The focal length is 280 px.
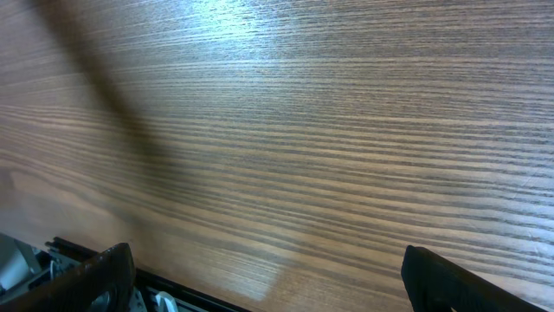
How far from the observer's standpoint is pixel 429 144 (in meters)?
0.171

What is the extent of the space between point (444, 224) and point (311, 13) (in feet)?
0.529

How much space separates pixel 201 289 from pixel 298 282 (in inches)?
5.71

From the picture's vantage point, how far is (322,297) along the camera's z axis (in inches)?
10.24

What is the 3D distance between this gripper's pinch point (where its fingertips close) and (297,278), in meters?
0.190

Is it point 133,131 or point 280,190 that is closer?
point 280,190

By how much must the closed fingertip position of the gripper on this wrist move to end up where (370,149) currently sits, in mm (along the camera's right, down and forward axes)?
(65, -39, 93)

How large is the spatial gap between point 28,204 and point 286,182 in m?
0.513

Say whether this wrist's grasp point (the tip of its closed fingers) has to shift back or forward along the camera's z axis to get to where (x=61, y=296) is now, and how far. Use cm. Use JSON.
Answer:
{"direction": "back", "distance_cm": 3.3}

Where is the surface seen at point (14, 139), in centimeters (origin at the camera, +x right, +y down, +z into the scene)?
(-38.6, -2.4, 41.3)

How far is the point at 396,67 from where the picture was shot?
0.534ft

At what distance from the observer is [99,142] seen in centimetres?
32.1

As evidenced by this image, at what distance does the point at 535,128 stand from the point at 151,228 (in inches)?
14.33

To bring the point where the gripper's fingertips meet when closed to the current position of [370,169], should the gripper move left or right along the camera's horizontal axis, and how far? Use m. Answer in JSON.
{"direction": "right", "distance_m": 0.066}

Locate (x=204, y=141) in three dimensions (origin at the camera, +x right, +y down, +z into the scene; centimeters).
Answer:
(-6.2, -1.2, 24.9)

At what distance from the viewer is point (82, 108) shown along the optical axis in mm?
310

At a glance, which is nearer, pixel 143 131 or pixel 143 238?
pixel 143 131

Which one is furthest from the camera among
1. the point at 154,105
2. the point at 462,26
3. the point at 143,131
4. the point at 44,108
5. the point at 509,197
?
the point at 44,108

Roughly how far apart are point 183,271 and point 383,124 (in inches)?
11.76

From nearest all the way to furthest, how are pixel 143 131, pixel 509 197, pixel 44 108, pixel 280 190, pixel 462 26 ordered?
pixel 462 26, pixel 509 197, pixel 280 190, pixel 143 131, pixel 44 108

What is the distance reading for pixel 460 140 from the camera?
0.162 m

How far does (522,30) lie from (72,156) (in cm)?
44.6

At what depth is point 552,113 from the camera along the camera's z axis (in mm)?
140

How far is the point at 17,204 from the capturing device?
20.03 inches

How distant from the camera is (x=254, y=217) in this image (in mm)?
258

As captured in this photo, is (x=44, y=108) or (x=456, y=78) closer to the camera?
(x=456, y=78)

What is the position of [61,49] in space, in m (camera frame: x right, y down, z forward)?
(-0.221, -0.109, 0.288)
